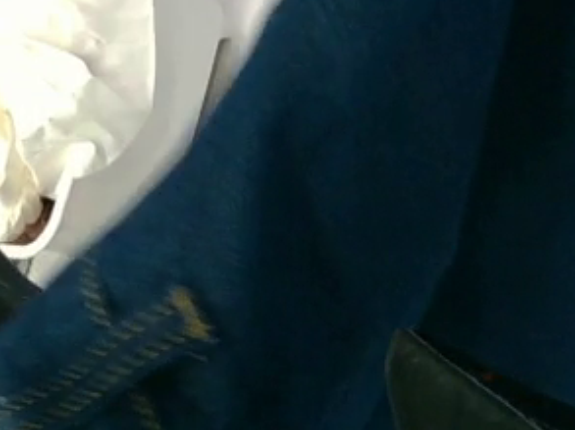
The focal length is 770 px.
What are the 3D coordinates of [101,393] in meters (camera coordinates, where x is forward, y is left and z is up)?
(0.158, 0.040, -0.038)

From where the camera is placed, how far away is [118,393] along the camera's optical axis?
159 millimetres

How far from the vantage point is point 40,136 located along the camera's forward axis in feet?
2.015

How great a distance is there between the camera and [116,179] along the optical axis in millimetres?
674

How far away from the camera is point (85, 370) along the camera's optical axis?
6.13 inches

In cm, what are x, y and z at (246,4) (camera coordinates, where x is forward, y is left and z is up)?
(82.2, 4.6, 22.1)

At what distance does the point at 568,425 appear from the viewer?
0.098 metres

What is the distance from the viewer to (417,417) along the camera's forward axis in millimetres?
134

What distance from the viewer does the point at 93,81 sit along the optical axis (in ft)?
2.019

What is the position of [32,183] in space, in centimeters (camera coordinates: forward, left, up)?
(64.9, 22.3, 2.7)

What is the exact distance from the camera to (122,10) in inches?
25.77

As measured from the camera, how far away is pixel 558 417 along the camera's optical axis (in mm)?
102
